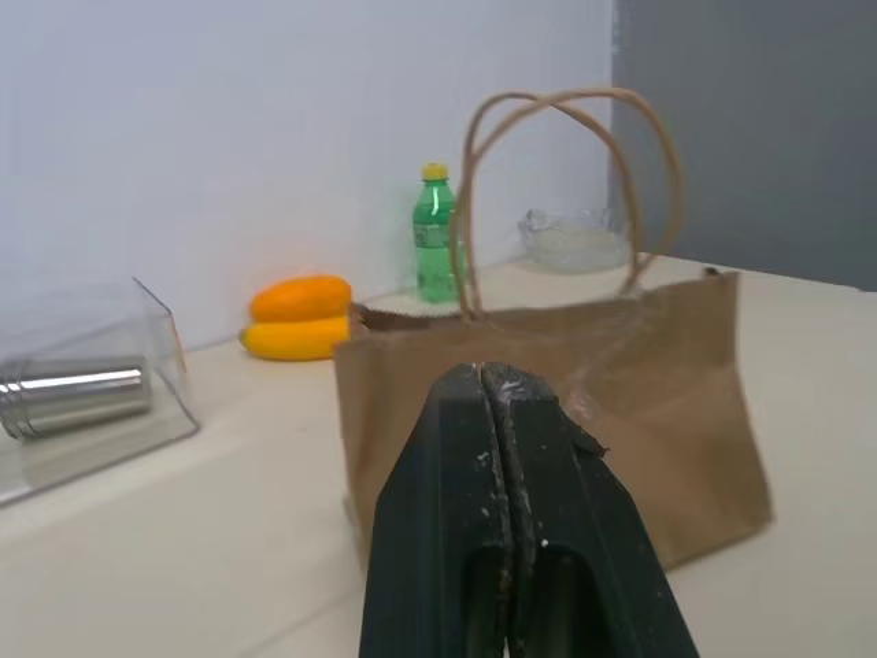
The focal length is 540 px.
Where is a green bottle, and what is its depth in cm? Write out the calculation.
Location: (433, 209)
Opposite edges: (432, 163), (436, 302)
Apparent span = √((436 - 432)² + (302 - 163)²) = 139 px
Actual span ≈ 16.1 cm
Distance from the camera = focal length × actual span / apparent span = 540 × 16.1 / 139 = 62.5 cm
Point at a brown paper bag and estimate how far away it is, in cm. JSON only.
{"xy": [665, 383], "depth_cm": 27.4}
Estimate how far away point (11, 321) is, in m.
0.47
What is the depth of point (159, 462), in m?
0.37
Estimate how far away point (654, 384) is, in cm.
27.2
